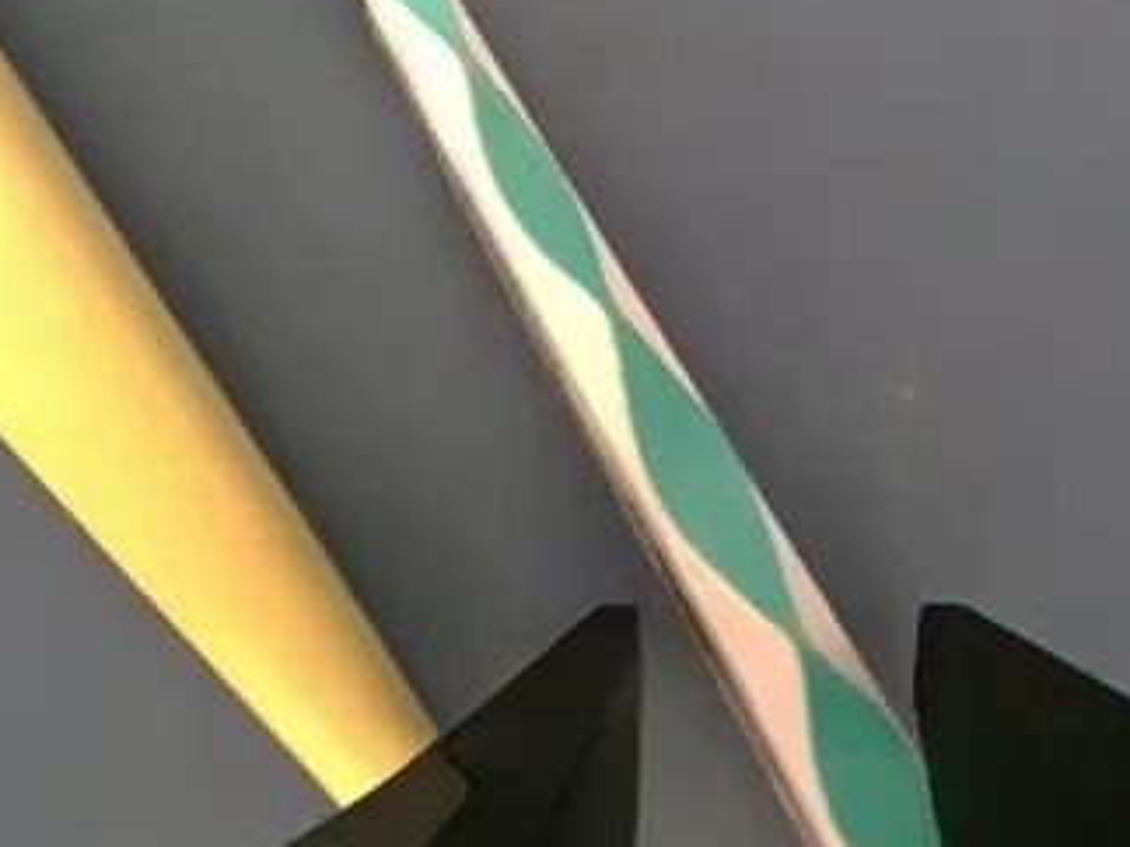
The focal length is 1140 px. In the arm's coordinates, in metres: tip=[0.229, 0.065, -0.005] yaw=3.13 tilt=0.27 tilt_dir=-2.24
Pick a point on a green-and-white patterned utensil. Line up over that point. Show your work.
Green-and-white patterned utensil: pixel (645, 460)
Spot straight below the gripper: (777, 650)
Offset right in the image ≈ -0.012 m
Offset up in the image ≈ 0.019 m
Image right, in the arm's axes = (cos(yaw), sin(yaw)) = (cos(3.13), sin(3.13)) = (-1.000, 0.012)
Image up, in the arm's axes = (-sin(yaw), cos(yaw)) = (-0.012, -1.000)
Move = offset right × image right + offset up × image up = -0.012 × (-1.000, 0.012) + 0.019 × (-0.012, -1.000) = (0.012, -0.019) m
New position = tip + move = (0.229, 0.065) + (0.012, -0.019) = (0.241, 0.046) m
Distance to move = √(0.012² + (-0.019)²) = 0.022 m
Lined up before moving (within 0.02 m)? 0.022 ≥ 0.02, so no
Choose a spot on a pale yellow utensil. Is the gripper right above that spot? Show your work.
Pale yellow utensil: pixel (33, 337)
Spot straight below the gripper: (777, 650)
Offset right in the image ≈ -0.062 m
Offset up in the image ≈ 0.030 m
Image right, in the arm's axes = (cos(yaw), sin(yaw)) = (cos(3.13), sin(3.13)) = (-1.000, 0.012)
Image up, in the arm's axes = (-sin(yaw), cos(yaw)) = (-0.012, -1.000)
Move = offset right × image right + offset up × image up = -0.062 × (-1.000, 0.012) + 0.030 × (-0.012, -1.000) = (0.062, -0.031) m
New position = tip + move = (0.229, 0.065) + (0.062, -0.031) = (0.291, 0.034) m
Distance to move = √(0.062² + (-0.031)²) = 0.069 m
Lined up (within 0.02 m)? 0.069 ≥ 0.02, so no
